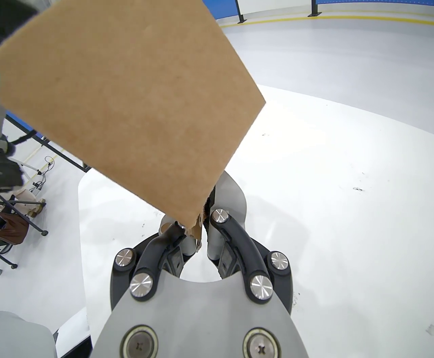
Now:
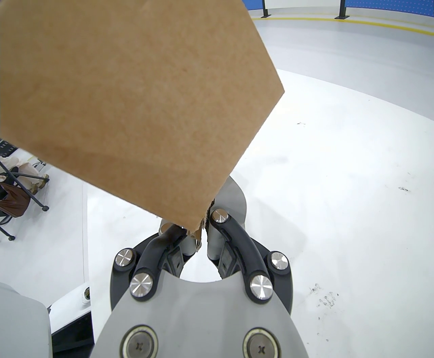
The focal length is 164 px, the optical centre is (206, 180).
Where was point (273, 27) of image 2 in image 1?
[250, 32]
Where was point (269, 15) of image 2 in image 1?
[245, 20]
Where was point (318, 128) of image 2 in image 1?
[281, 137]
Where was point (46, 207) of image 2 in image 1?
[46, 232]
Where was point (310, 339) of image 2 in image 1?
hidden
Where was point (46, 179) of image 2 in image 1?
[43, 203]
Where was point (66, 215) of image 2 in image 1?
[65, 238]
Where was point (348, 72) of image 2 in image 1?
[325, 68]
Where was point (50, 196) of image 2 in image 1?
[48, 220]
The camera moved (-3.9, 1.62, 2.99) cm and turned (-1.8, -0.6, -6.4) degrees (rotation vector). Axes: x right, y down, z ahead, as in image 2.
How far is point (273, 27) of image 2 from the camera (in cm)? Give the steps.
In image 1: (250, 32)
Lens distortion: too large to triangulate
Depth by eye ≈ 218.1 cm
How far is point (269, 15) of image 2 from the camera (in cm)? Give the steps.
In image 1: (245, 20)
Lens distortion: too large to triangulate
Depth by eye ≈ 251.6 cm
